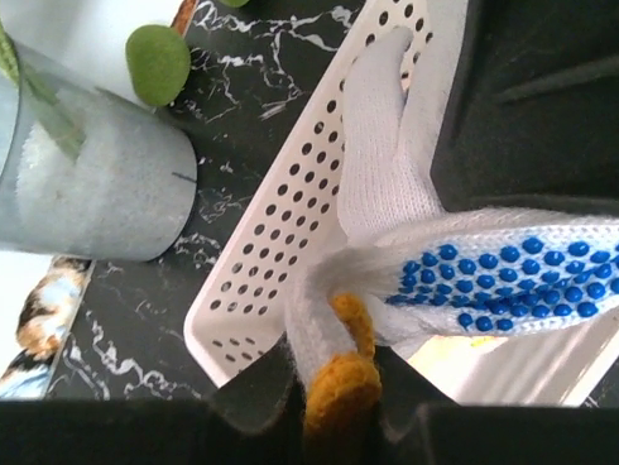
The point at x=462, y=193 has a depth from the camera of 119 millimeters.
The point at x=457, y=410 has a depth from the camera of 33 millimeters.
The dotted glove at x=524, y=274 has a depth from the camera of 109 millimeters.
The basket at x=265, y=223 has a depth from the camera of 323 millimeters.
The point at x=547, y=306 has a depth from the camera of 110 millimeters.
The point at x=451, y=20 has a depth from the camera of 118 millimeters.
